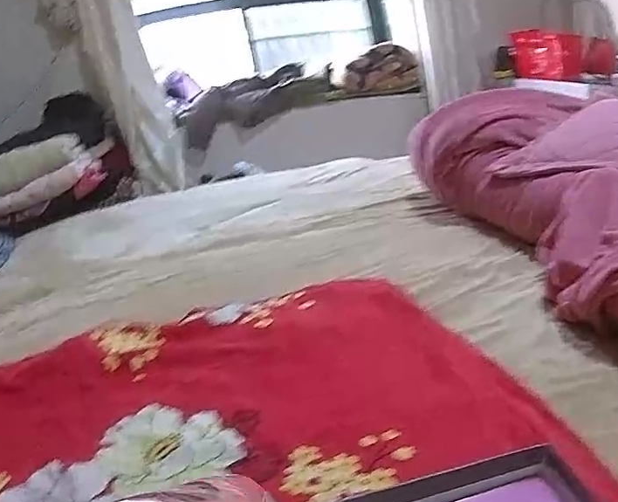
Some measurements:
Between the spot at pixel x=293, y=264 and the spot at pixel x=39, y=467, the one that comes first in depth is the spot at pixel x=39, y=467.
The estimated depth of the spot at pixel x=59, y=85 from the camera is 2.61 meters.
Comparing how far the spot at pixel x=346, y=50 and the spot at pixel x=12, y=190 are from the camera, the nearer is the spot at pixel x=12, y=190.
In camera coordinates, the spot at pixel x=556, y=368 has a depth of 0.57 meters.
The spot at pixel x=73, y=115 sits 2.54 meters from the camera.
